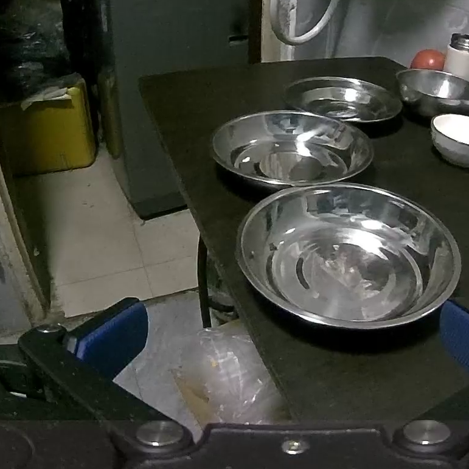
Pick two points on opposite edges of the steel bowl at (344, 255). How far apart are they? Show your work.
Physical span ≈ 16.9 cm
Edges: (236, 256), (460, 256)
Span in the image = 460 − 236 = 224 px
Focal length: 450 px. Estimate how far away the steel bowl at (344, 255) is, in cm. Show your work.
Depth = focal length × physical span / span in the image = 450 × 16.9 / 224 = 34.0 cm
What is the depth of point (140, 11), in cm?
117.6
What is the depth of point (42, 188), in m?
1.682
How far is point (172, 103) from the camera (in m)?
0.610
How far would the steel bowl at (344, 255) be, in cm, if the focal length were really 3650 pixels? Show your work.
Depth = focal length × physical span / span in the image = 3650 × 16.9 / 224 = 275.4 cm
